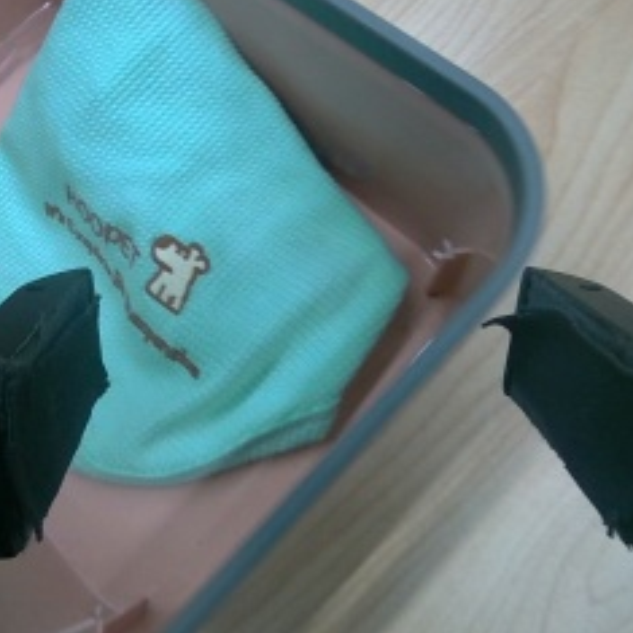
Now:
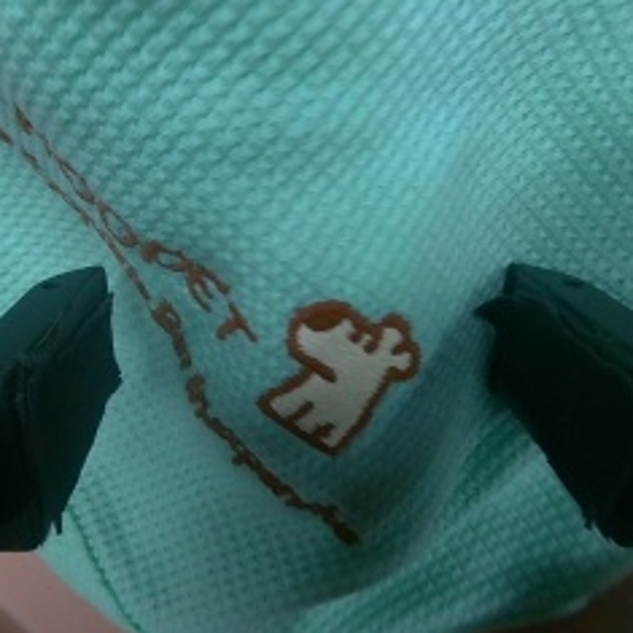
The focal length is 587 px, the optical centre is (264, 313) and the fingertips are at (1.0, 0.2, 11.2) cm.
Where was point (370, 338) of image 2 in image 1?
[185, 253]
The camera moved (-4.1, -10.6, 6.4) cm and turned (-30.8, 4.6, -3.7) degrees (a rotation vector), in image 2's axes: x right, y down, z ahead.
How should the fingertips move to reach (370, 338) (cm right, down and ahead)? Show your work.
Match in image 1: (185, 253)
Lens distortion: small
Corrected for the turn = (185, 253) rotated by (30.8, -4.6, 3.7) degrees = (127, -137)
Disparity in y = -137 - 338 = -475 px
Pixels from centre = -137 - 313 = -450 px
Depth = (focal length * move down - pixels from centre * move ahead) / disparity = (587 * (-10.6) - (-450) * 6.4) / (-475) = (-6222.2 - (-2880)) / (-475) = -3342.2 / (-475) = 7.0 cm
Right of the camera = (x - centre x) * depth / focal length = (370 - 264) * 7.0 / 587 = 1.3 cm
Down from the camera = (y - centre y) * depth / focal length = (338 - 313) * 7.0 / 587 = 0.3 cm
Offset = (right, down, depth) - fingertips = (1.3, 0.3, 7.0) - (1.0, 0.2, 11.2) = (0.3, 0.1, -4.2) cm
Is that point where the fingertips would close? maybe
